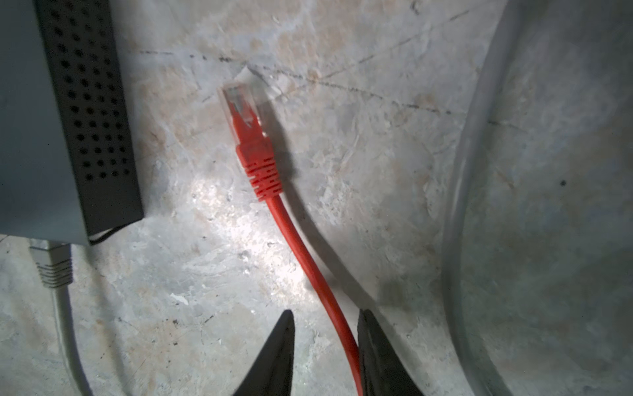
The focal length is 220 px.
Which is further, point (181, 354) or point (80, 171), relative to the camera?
point (181, 354)

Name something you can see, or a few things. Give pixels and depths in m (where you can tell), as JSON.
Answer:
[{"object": "red cable", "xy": [301, 247]}, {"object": "plug", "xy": [246, 116], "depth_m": 0.091}]

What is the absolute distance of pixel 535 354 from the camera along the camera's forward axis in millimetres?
96

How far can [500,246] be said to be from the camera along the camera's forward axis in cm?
8.9

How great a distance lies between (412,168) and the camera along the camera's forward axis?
89 mm

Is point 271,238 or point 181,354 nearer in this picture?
point 271,238

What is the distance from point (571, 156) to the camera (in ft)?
0.258

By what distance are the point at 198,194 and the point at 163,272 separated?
51mm

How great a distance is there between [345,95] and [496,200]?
0.069m

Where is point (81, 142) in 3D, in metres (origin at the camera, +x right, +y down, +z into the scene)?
(-0.097, -0.019, 0.089)

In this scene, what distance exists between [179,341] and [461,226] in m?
0.162

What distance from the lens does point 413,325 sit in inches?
4.07

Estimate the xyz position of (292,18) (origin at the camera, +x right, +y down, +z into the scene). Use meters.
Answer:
(-0.013, -0.063, 0.085)

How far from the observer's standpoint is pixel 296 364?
120 mm

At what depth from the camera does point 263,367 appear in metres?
0.063

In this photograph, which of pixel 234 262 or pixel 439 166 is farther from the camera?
pixel 234 262

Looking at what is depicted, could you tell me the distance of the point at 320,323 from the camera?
0.367ft

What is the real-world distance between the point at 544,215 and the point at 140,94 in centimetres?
17.6
